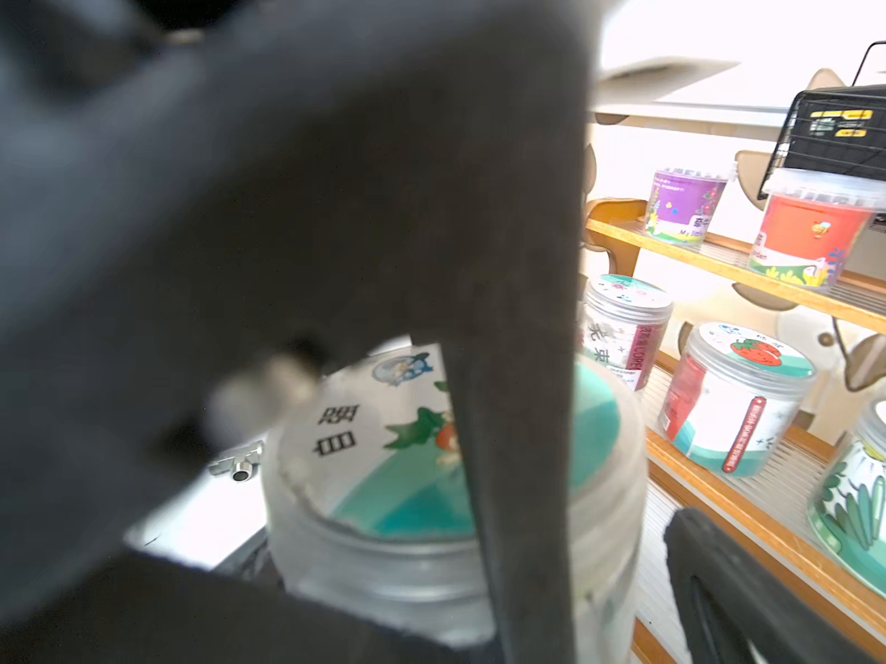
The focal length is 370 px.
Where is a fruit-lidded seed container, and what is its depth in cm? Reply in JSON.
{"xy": [743, 381], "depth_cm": 25.7}
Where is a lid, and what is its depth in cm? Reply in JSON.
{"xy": [794, 183], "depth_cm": 24.3}
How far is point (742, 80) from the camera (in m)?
0.47
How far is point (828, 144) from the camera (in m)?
0.32
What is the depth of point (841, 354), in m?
0.47
